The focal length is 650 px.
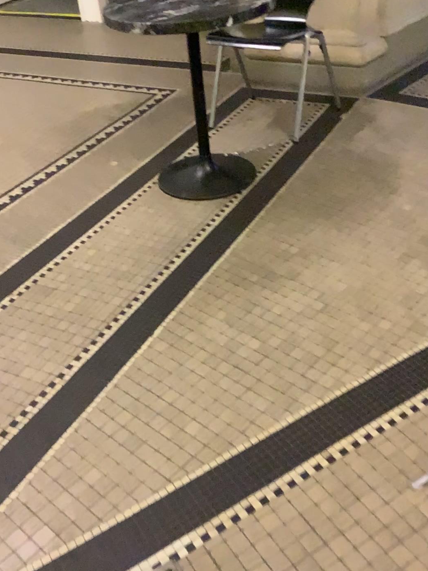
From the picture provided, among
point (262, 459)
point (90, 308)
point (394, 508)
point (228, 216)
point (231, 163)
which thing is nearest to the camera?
point (394, 508)

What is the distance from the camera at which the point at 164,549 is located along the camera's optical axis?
55.3 inches

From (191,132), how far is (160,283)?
127 centimetres

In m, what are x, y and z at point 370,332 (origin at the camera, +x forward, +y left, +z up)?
(1.93, -0.46, -0.14)

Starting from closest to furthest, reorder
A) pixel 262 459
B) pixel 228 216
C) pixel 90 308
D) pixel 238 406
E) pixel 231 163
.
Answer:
pixel 262 459, pixel 238 406, pixel 90 308, pixel 228 216, pixel 231 163

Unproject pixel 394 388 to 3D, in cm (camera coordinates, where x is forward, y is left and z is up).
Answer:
(174, -49, -28)

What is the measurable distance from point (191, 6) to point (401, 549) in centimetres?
194

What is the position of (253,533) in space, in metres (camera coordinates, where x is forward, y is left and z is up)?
(1.42, -0.09, -0.54)

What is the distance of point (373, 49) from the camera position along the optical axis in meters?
3.55

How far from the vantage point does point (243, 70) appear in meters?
3.84

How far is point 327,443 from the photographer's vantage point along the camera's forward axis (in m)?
1.61

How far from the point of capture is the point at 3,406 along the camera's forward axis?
5.94 ft

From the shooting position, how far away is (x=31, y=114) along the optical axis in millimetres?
3736

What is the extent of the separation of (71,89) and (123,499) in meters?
3.10

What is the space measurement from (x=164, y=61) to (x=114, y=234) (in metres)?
2.19

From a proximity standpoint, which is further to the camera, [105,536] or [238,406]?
[238,406]

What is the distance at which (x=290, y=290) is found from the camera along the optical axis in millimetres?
2137

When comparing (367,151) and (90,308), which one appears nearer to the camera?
(90,308)

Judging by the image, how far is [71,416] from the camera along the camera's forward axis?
5.77ft

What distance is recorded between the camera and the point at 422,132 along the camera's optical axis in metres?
3.05

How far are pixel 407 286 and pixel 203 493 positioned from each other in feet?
3.26

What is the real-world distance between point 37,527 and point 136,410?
40 centimetres
